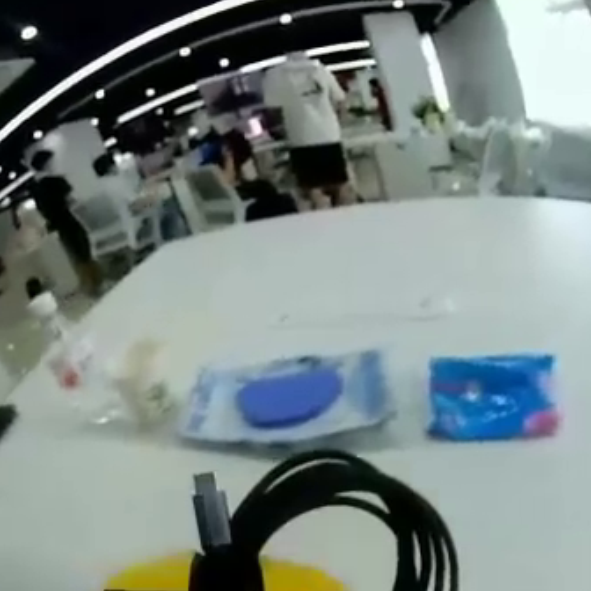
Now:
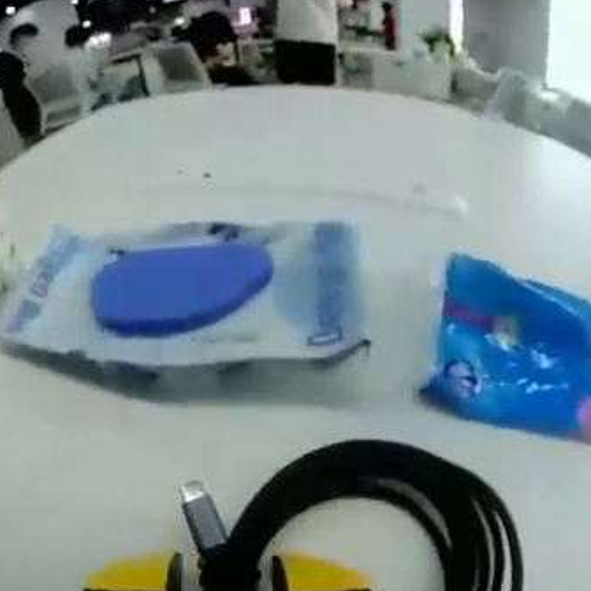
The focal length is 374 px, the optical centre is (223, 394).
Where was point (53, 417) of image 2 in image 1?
[233, 476]
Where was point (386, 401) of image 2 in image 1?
[409, 441]
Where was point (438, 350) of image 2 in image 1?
[433, 409]
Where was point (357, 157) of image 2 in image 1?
[380, 283]
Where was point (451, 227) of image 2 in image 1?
[445, 327]
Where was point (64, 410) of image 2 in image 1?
[239, 472]
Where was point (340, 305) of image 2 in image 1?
[381, 395]
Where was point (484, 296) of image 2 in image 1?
[455, 375]
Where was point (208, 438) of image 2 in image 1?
hidden
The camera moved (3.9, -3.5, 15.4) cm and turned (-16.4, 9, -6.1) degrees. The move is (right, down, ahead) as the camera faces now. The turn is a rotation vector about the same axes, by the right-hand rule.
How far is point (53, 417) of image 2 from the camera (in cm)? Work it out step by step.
Match in image 1: (233, 476)
Lens distortion: too large to triangulate
Depth ≈ 17.3 cm
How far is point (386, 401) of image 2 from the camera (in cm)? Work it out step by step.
Match in image 1: (409, 441)
Lens distortion: too large to triangulate
Depth ≈ 15.2 cm
